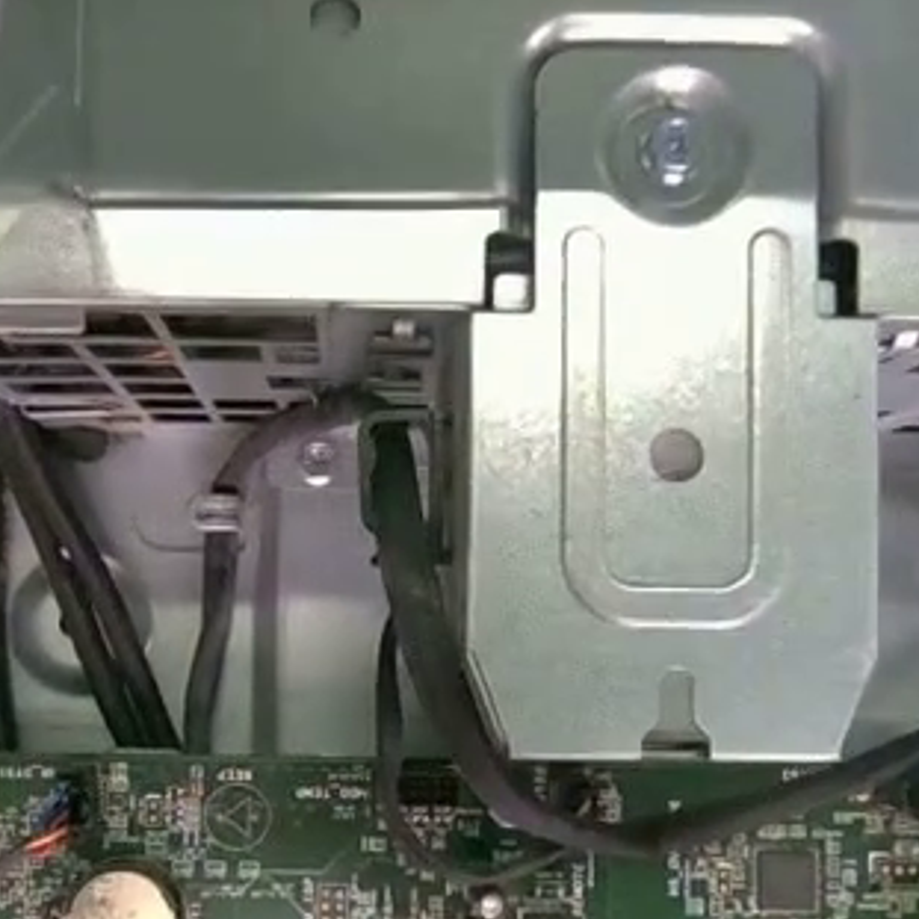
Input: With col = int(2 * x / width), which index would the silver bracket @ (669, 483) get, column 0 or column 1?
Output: column 1
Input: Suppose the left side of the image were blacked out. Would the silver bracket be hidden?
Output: no
